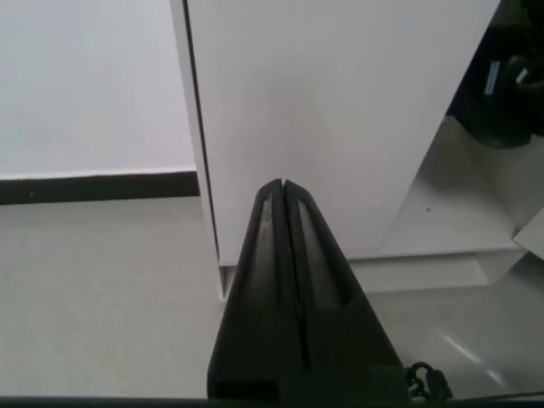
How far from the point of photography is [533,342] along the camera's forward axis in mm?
548

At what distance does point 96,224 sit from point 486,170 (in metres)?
0.617

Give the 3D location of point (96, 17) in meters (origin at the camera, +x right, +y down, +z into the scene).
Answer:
(-0.208, -0.221, 0.425)

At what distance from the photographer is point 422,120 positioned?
1.022 feet

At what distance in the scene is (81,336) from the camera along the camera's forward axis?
1.641 ft

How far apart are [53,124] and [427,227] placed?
547 mm

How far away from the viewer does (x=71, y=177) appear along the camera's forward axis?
1.904 ft

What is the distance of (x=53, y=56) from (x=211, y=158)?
0.302 m

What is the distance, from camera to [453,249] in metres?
0.492

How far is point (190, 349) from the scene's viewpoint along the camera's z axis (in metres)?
0.500

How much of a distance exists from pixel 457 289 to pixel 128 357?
0.502m

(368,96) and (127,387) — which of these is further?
(127,387)

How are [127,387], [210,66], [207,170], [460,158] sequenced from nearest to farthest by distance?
[210,66], [207,170], [127,387], [460,158]

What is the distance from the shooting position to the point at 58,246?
22.60 inches

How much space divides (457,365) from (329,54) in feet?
1.562

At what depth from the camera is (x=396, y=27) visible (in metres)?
0.248

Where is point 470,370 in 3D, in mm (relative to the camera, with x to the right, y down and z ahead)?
(276, 231, 520)

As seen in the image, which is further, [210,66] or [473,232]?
[473,232]

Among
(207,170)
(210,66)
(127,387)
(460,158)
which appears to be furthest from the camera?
(460,158)

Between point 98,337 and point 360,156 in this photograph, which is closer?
point 360,156

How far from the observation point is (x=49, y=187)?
0.585m

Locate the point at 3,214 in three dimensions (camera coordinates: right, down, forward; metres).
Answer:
(-0.460, 0.018, 0.600)
